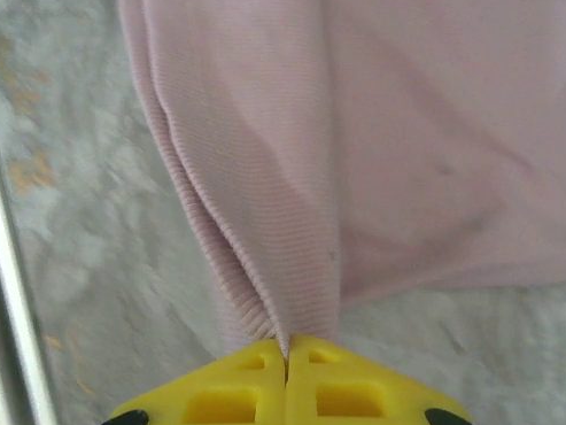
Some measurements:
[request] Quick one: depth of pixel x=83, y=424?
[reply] 7.7 in.
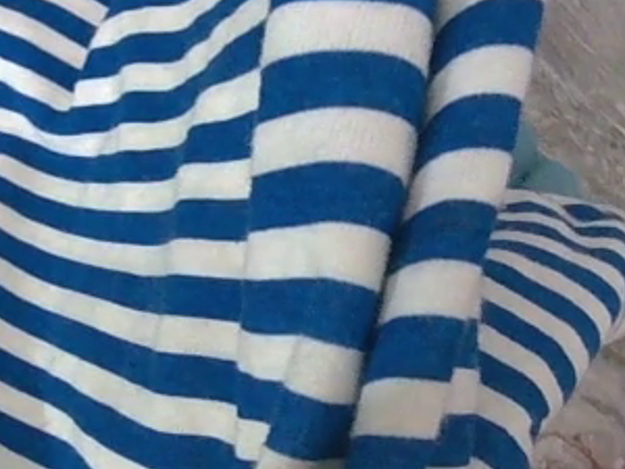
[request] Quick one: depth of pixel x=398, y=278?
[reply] 2.5 in.
